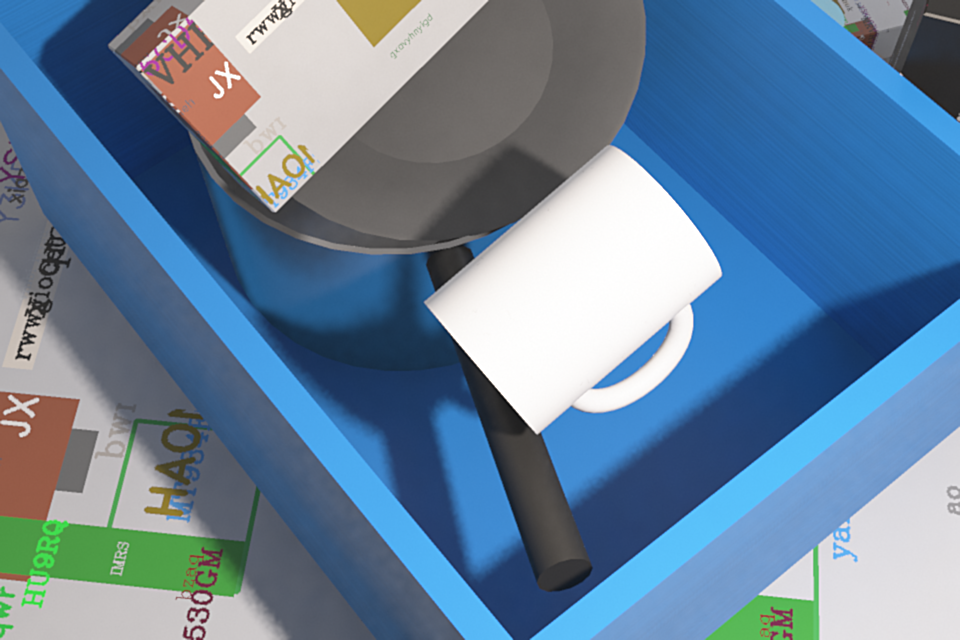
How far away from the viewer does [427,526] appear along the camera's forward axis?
69.1cm

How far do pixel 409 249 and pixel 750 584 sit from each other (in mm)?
213

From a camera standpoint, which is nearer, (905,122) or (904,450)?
(905,122)

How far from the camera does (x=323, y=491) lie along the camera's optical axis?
55.6 cm

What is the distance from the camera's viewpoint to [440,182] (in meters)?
0.658

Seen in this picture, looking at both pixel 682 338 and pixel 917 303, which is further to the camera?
pixel 917 303

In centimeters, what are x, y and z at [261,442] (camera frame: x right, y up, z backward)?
(-9.3, -5.2, -61.3)

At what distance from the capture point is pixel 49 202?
0.737m

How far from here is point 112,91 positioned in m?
0.733

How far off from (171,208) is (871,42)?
0.406m

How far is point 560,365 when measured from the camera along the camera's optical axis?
522mm

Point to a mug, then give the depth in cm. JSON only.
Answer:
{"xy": [581, 292], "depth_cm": 51.8}

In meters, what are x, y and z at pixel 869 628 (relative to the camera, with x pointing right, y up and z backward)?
(0.181, -0.144, -0.669)

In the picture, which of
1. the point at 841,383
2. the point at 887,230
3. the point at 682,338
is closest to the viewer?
the point at 682,338

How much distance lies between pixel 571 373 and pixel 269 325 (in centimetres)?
26.3

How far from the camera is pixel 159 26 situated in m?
0.583

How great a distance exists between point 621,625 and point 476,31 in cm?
30.0

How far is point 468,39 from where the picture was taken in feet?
2.219
